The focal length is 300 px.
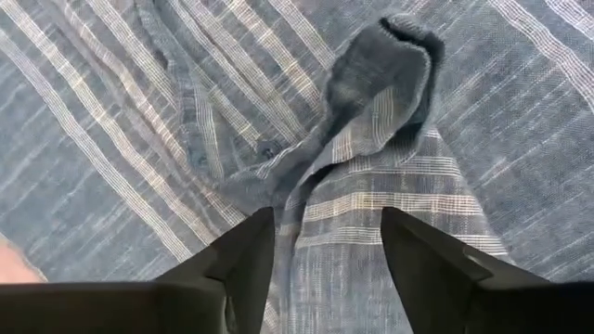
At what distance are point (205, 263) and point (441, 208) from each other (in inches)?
4.01

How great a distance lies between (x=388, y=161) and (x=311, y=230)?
4.5cm

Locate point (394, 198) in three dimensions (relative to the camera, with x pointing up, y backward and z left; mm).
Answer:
(-12, -131, -42)

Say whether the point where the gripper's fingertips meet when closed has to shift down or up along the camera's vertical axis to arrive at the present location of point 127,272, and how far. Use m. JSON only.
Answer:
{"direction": "down", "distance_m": 0.037}

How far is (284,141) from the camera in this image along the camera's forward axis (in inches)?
5.87

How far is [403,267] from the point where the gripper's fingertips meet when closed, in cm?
3.1

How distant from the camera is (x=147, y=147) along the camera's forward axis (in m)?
0.16

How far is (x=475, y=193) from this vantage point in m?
0.14

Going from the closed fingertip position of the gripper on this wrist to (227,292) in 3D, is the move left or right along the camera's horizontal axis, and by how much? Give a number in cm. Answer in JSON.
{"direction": "left", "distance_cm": 2.4}

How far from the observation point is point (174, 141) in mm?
149

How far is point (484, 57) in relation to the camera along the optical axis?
13.3 cm

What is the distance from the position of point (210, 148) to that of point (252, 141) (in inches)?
0.83

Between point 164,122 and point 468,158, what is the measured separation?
14.6 cm

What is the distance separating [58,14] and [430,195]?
0.21 meters

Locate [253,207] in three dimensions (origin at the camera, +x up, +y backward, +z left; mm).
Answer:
(-18, -143, 22)

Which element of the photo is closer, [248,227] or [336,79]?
[248,227]

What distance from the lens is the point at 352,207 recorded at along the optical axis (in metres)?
0.13

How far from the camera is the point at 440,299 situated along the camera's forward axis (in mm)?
69

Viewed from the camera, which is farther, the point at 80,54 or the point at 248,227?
the point at 80,54

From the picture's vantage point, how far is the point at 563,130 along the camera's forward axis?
127 mm

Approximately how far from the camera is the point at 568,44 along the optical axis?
125 millimetres

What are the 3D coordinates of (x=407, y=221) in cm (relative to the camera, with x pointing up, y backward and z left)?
(-1.6, -9.1, -3.3)

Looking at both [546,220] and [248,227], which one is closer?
[248,227]

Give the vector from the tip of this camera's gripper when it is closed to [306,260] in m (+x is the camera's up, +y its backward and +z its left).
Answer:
(-0.021, -0.025, 0.007)
